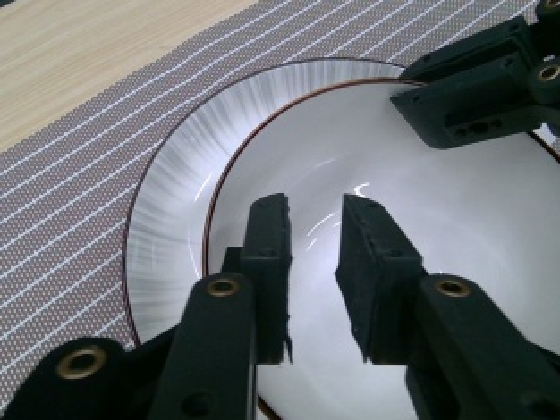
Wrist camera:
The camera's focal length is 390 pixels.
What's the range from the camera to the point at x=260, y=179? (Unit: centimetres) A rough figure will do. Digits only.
12
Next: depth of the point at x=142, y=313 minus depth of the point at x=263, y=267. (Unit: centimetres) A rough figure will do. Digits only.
7
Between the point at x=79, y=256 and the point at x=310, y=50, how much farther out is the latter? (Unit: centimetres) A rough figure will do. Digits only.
5
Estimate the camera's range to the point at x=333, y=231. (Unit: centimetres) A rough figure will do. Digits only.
17
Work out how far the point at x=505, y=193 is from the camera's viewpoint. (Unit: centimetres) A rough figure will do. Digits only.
13
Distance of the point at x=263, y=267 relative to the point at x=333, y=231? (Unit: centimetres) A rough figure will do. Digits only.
10
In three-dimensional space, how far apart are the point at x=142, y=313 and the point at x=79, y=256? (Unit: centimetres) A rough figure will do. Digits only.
6
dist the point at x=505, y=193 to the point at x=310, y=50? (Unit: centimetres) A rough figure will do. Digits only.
15
